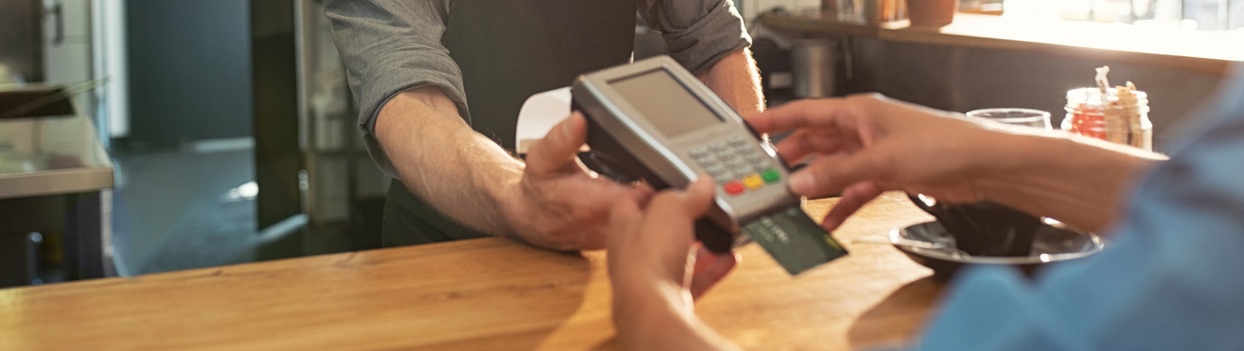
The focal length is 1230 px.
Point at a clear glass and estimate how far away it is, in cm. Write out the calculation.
Position in the image: (1015, 117)
Opposite edges: (968, 111), (1048, 120)
Apparent size = √((1048 - 968)² + (120 - 111)²) = 81 px
Real size ≈ 6.8 cm
Distance from the camera = focal length × real size / apparent size = 1230 × 6.8 / 81 = 103.3 cm
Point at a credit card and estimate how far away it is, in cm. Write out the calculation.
Position in the image: (794, 239)
Opposite edges: (747, 223), (844, 255)
Apparent size = √((844 - 747)² + (255 - 223)²) = 102 px
Real size ≈ 6.2 cm
Distance from the camera = focal length × real size / apparent size = 1230 × 6.2 / 102 = 74.8 cm
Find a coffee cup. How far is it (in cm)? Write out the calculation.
Position in the image: (984, 226)
Opposite edges: (907, 196), (1032, 239)
Apparent size = √((1032 - 907)² + (239 - 196)²) = 132 px
Real size ≈ 9.1 cm
Distance from the camera = focal length × real size / apparent size = 1230 × 9.1 / 132 = 84.8 cm
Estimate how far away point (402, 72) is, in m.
1.10
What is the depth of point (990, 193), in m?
0.84
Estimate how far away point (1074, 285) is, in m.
0.48
